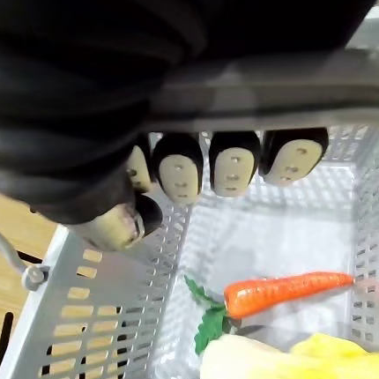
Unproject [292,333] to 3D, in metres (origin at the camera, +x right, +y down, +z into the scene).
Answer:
(0.106, 0.149, 0.270)

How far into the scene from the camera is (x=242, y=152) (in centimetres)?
8.7

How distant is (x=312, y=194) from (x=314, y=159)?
25.0cm

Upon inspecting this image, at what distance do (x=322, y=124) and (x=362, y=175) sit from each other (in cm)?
26.0

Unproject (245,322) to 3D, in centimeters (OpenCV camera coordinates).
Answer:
(6.2, 14.7, 28.7)

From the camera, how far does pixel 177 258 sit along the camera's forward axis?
13.45 inches

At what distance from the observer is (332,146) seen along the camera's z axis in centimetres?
30.0

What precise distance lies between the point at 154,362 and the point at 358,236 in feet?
0.85

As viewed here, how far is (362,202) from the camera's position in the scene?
276 millimetres

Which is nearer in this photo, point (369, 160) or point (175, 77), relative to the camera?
point (175, 77)

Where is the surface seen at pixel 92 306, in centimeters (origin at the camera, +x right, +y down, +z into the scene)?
(-8.4, 10.2, 22.4)

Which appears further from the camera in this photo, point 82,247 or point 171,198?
point 82,247

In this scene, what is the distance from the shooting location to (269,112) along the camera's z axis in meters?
0.07

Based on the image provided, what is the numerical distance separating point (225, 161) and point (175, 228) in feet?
0.83

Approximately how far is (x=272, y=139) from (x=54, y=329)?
0.650 ft

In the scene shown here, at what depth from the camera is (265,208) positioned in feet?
1.10

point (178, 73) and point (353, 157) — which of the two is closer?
point (178, 73)

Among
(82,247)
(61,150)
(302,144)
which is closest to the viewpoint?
(61,150)

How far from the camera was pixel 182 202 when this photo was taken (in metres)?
0.11

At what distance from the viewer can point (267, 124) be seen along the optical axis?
7.1 centimetres

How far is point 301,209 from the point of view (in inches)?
12.52

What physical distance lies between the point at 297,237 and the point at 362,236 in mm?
65

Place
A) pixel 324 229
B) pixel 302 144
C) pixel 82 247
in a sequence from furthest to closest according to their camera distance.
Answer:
1. pixel 324 229
2. pixel 82 247
3. pixel 302 144
